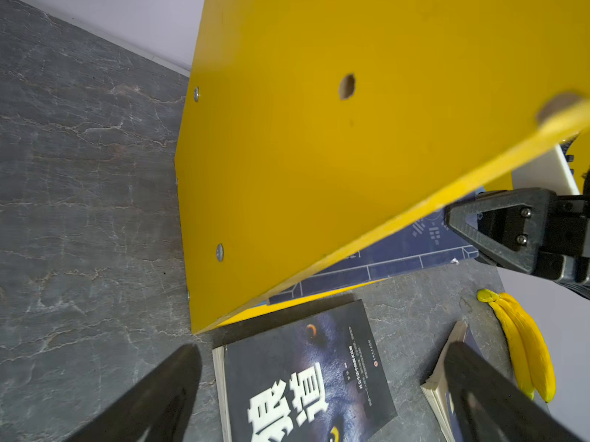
[request] I need to know whether the black book at [302, 382] is less than 10 centimetres from the hand's fingertips. Reply YES or NO.
[reply] NO
